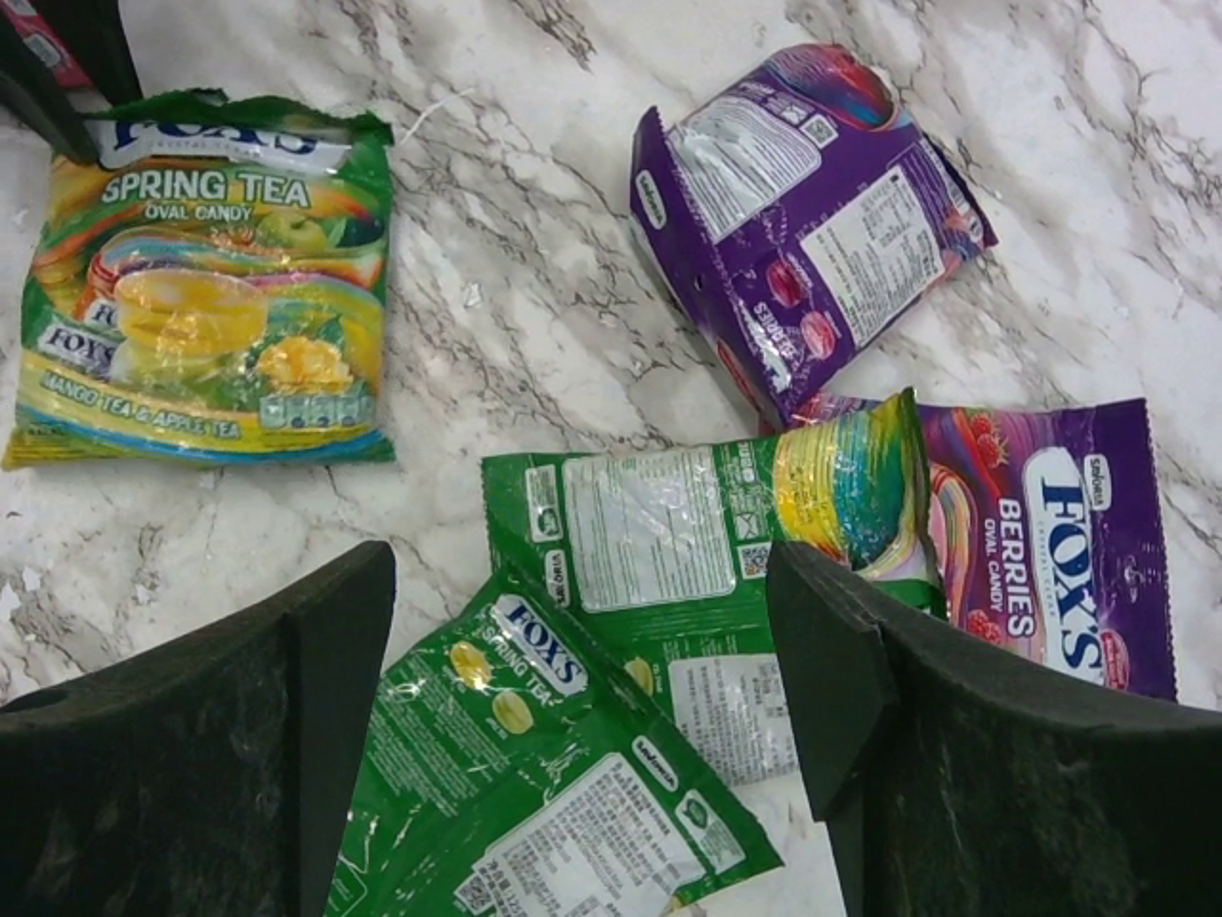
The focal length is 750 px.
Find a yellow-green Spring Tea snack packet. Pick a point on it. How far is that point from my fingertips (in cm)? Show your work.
Where the fingertips would meet: at (580, 554), depth ~ 14.9 cm
Yellow-green Spring Tea snack packet: at (205, 295), depth ~ 26.2 cm
Forward = object depth - fingertip depth = 26.2 - 14.9 = 11.3 cm
Right of the fingertips ~ -13.7 cm
Down from the fingertips ~ -7.7 cm
Distance = sqrt(forward**2 + right**2 + down**2) = sqrt(11.3**2 + (-13.7)**2 + (-7.7)**2) = 19.4 cm
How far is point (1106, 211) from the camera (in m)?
0.35
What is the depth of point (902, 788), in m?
0.08
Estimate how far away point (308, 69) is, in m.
0.31
